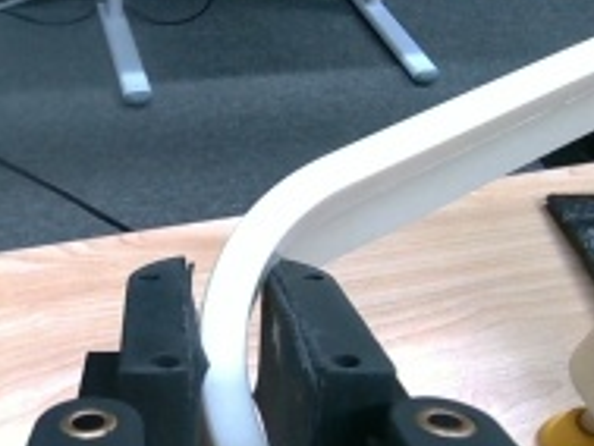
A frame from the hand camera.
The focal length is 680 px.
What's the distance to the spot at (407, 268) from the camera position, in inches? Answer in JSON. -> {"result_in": 19.7}
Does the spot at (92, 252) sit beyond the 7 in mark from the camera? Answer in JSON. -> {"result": true}
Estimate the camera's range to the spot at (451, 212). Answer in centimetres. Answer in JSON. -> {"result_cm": 55.1}
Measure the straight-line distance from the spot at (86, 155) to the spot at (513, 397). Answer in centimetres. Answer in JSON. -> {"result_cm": 117.2}
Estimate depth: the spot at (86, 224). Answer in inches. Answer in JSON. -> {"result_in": 50.8}
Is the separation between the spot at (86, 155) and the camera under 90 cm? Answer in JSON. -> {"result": false}
